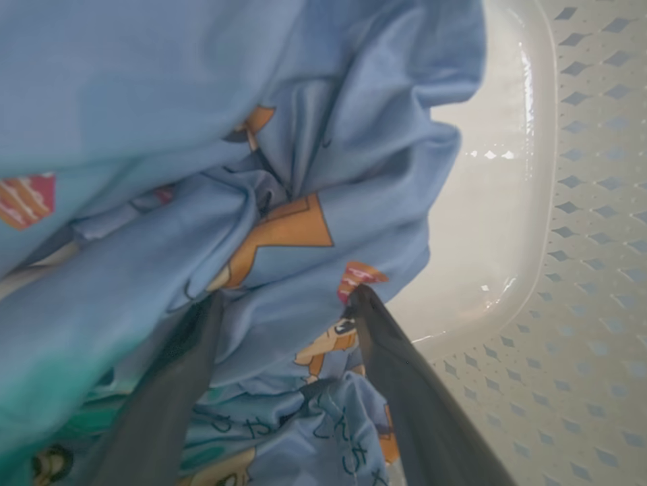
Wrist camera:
Operator: i need the depth for the point at (464, 283)
Robot: The depth is 222 millimeters.
Operator: If you measured from the camera, would the point at (625, 17) or the point at (543, 45) be closer?
Robot: That's the point at (625, 17).
Operator: Estimate the distance between the camera and the point at (519, 165).
Robot: 204 millimeters.
Operator: Using depth, how far is the point at (639, 67) from the point at (531, 283)?
Robot: 128 millimeters or so.
Operator: What is the direct line distance between the point at (625, 17) and the point at (519, 165)?
Robot: It's about 80 millimeters.
Operator: Estimate depth: the point at (583, 300).
Robot: Roughly 202 millimeters.
Operator: How far is the point at (531, 283) beyond the point at (639, 67) as seen from the camera?
Robot: It's 69 millimeters farther away.
